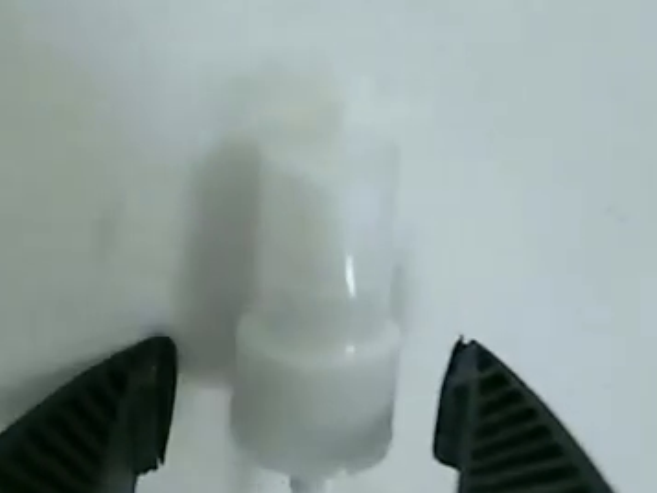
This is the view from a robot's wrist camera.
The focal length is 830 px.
[request] What distance is the spot at pixel (46, 256) from the camera at?
[reply] Close to 117 mm.
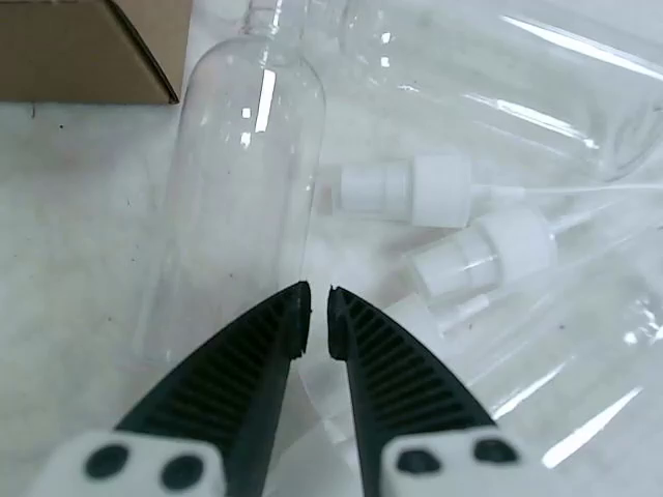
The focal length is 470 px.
[request] What distance is the spot at pixel (429, 310) from the camera at?
[reply] Close to 158 mm.
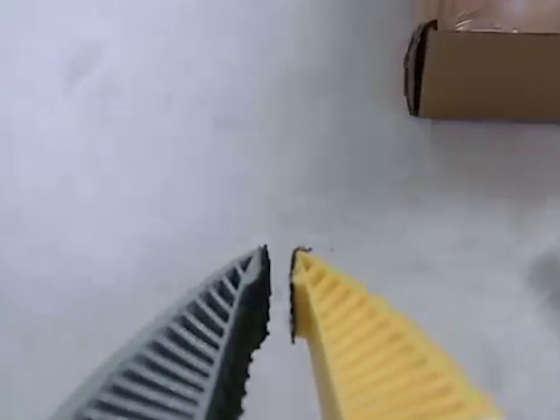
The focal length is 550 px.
[request] What distance is the box wall at pixel (556, 77) from the camera at?
[reply] Close to 157 mm.
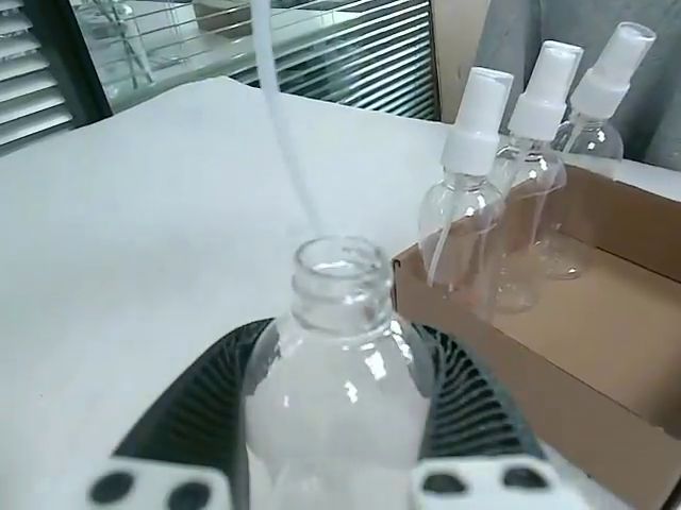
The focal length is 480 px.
[request] What distance is the spot at pixel (477, 485) from the camera at?
[reply] Close to 73 mm.
